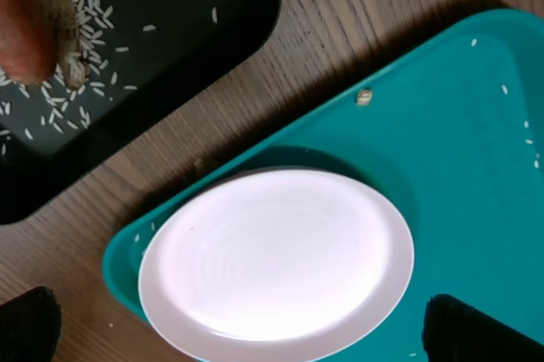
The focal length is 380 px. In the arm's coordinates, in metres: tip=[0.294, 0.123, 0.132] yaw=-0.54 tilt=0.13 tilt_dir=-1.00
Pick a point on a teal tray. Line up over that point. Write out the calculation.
Teal tray: pixel (434, 144)
Spot straight below the gripper: (212, 110)
Error right in the picture ≈ 0.139 m
Error up in the picture ≈ -0.025 m
Picture right, in the arm's axes = (cos(yaw), sin(yaw)) = (cos(-0.54), sin(-0.54)) = (0.858, -0.514)
Picture up, in the arm's axes = (-sin(yaw), cos(yaw)) = (0.514, 0.858)
Move = error right × picture right + error up × picture up = 0.139 × (0.858, -0.514) + (-0.025) × (0.514, 0.858) = (0.106, -0.093) m
New position = tip + move = (0.294, 0.123) + (0.106, -0.093) = (0.400, 0.030) m
Length of the move = √(0.106² + (-0.093)²) = 0.141 m
Lined up before the move (within 0.02 m)? 0.141 ≥ 0.02, so no
